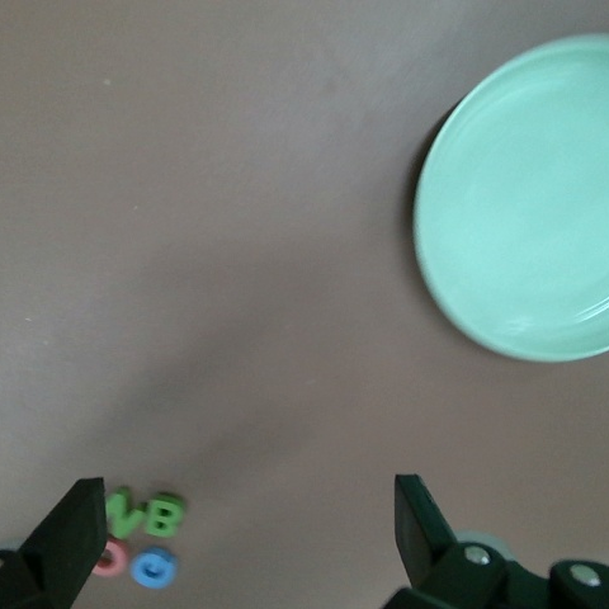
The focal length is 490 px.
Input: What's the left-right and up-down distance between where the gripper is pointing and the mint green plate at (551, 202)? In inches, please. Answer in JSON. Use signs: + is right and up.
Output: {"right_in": 7.6, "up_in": 4.3}
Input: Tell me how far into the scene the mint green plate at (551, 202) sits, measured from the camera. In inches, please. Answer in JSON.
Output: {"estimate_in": 12.9}
